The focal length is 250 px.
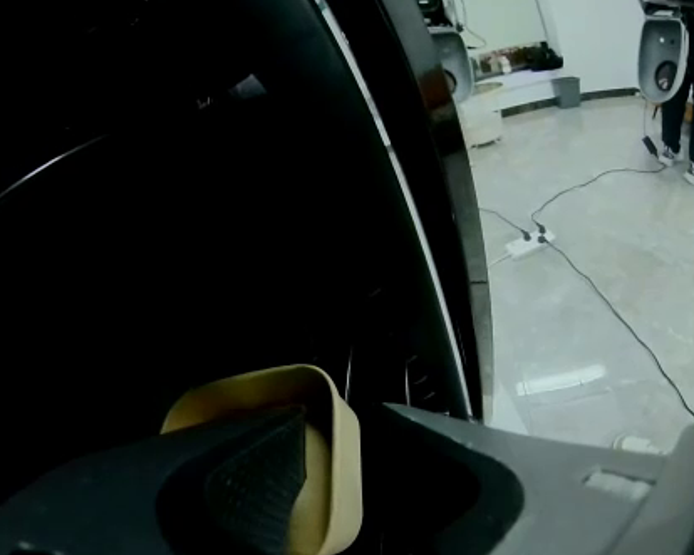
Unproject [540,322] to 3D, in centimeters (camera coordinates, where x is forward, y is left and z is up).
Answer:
(77.4, -69.0, -16.1)

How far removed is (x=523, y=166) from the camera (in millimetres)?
1450

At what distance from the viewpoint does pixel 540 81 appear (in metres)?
1.84

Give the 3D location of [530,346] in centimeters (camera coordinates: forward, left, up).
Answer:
(74.1, -62.3, -23.3)

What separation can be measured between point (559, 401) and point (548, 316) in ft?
1.03

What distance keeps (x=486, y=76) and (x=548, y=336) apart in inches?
112.49

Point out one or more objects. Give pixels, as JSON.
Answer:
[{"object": "container", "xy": [334, 465]}]

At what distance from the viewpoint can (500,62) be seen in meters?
1.97

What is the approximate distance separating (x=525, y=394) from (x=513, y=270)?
21.09 inches

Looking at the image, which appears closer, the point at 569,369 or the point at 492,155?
the point at 569,369

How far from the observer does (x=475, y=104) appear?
1709mm

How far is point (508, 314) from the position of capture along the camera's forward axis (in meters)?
0.86

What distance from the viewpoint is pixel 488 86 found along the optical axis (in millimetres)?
1678

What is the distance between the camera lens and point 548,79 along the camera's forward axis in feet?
5.91

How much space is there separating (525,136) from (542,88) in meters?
0.95

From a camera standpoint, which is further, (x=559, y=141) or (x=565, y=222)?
(x=559, y=141)

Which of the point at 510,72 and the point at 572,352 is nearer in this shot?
the point at 572,352

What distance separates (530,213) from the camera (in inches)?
45.30
